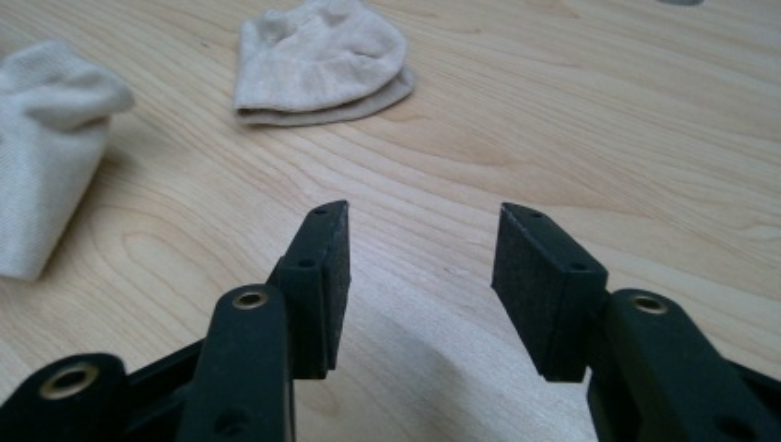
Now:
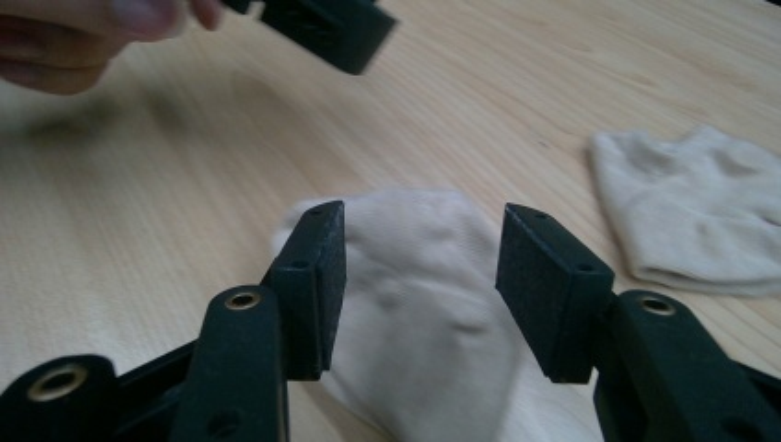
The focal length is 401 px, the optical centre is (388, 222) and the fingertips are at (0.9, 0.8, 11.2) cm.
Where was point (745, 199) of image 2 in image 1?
[339, 41]
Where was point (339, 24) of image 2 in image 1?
out of view
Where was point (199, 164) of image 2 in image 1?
out of view
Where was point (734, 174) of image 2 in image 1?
[333, 23]
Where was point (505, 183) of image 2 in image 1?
[154, 81]
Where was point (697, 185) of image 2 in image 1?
[304, 39]
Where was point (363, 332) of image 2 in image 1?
out of view
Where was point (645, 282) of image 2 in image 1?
[257, 127]
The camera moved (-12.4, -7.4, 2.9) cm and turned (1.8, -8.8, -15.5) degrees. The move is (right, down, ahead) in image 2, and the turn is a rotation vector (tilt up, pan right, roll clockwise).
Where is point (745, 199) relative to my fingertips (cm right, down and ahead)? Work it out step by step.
Same point in image 1: (339, 41)
Lens distortion: small
Without the rotation = (339, 41) rotated by (-1.8, 8.8, 15.5) degrees = (448, 57)
Shift in x = 448 − 745 = -297 px
Pixels from centre = 448 − 388 = 60 px
Depth = (focal length × move right − pixels from centre × move ahead) ÷ shift = (401 × (-12.4) − 60 × 2.9) ÷ (-297) = (-4972.4 − 174) ÷ (-297) = -5146.4 ÷ (-297) = 17.3 cm
Right of the camera = (x − centre x) × depth ÷ focal length = (745 − 388) × 17.3 ÷ 401 = 15.4 cm
Down from the camera = (y − centre y) × depth ÷ focal length = (199 − 222) × 17.3 ÷ 401 = -1.0 cm
From the fingertips = (right, down, depth) − fingertips = (15.4, -1.0, 17.3) − (0.9, 0.8, 11.2) = (14.5, -1.8, 6.1) cm
Between the fingers? no
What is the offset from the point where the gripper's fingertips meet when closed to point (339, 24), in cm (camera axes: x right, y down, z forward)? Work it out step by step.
Same point in image 1: out of view, so can't triangulate
Depth ≈ 12.6 cm
Right of the camera = (x − centre x) × depth ÷ focal length = (339 − 388) × 12.6 ÷ 401 = -1.5 cm
Down from the camera = (y − centre y) × depth ÷ focal length = (24 − 222) × 12.6 ÷ 401 = -6.2 cm
From the fingertips = (right, down, depth) − fingertips = (-1.5, -6.2, 12.6) − (0.9, 0.8, 11.2) = (-2.4, -7.0, 1.4) cm
Between the fingers? no
